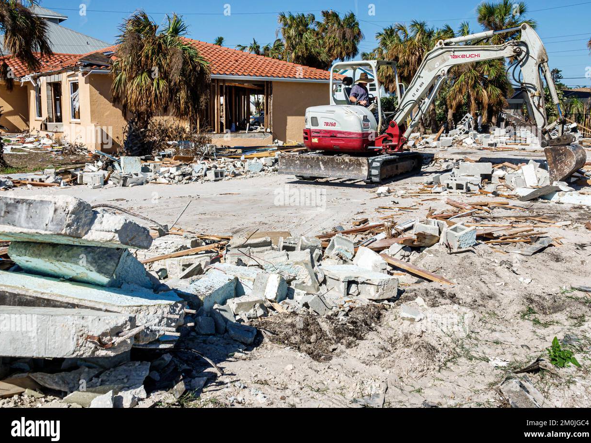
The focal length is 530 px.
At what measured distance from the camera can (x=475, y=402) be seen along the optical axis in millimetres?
4217

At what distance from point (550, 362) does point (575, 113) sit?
34.2 meters

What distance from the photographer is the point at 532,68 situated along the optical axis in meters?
13.2

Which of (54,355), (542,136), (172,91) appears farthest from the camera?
(172,91)

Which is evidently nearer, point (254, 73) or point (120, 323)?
point (120, 323)

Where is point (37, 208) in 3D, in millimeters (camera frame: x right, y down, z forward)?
(-1775, -88, 3666)

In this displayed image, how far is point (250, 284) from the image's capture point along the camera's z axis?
626 cm

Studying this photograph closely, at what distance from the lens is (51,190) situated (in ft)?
45.5

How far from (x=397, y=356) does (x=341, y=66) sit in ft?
37.3

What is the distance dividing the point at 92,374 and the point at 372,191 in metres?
10.2

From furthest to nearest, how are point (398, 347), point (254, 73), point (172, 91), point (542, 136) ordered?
1. point (254, 73)
2. point (172, 91)
3. point (542, 136)
4. point (398, 347)

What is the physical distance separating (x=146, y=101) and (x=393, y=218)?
11.7 metres

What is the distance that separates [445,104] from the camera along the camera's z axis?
3453cm

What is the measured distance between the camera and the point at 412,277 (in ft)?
22.9

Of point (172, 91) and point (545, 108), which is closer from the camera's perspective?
point (545, 108)

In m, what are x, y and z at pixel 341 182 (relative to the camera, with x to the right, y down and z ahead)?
(1.32, -1.13, 15.24)

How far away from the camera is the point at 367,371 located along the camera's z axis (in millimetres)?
4716

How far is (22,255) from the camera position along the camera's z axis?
438cm

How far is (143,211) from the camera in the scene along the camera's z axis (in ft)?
36.5

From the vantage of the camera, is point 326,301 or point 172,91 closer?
point 326,301

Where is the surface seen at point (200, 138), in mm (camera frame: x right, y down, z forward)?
(-3726, -3228, 20777)

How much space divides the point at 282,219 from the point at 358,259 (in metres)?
3.31

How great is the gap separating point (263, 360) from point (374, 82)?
36.4 feet
